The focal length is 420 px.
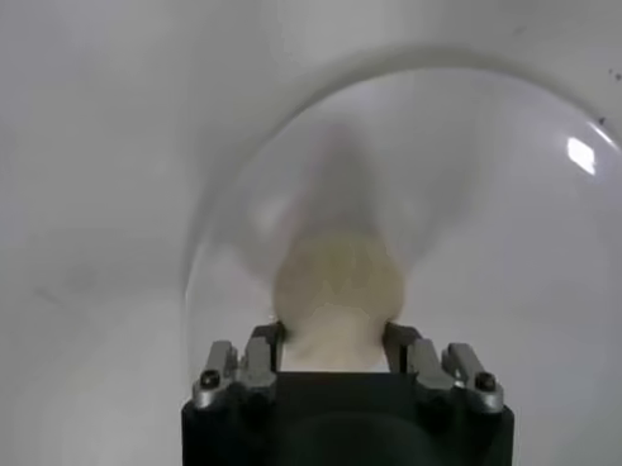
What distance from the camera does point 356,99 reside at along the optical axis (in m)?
0.246

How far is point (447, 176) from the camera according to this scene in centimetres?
27.0

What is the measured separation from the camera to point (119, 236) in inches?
10.12

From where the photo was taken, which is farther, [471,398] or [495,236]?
[495,236]

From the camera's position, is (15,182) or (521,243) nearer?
(15,182)

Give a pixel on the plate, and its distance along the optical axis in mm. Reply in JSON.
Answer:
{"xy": [512, 227], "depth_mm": 278}

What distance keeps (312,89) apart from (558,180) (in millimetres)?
172

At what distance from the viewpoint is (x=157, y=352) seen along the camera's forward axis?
0.262m

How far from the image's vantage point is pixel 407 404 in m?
0.149

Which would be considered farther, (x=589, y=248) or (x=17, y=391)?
(x=589, y=248)

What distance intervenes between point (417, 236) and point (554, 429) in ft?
0.563

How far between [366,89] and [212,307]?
0.157 m

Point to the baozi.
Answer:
(337,298)

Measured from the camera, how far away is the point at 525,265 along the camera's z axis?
281mm

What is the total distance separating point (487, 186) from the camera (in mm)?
273

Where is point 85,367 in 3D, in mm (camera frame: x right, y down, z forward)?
(-139, 83, 258)

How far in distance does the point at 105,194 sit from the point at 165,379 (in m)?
0.121

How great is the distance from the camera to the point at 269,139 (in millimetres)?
265

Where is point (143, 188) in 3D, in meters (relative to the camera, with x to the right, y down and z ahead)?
(-0.102, -0.027, 0.258)
